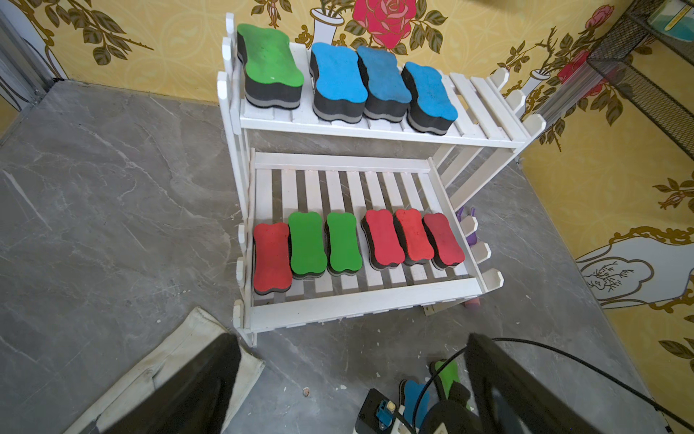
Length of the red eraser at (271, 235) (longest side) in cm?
6.7 cm.

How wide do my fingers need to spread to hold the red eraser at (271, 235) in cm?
3.4 cm.

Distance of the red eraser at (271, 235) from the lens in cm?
26.2 cm.

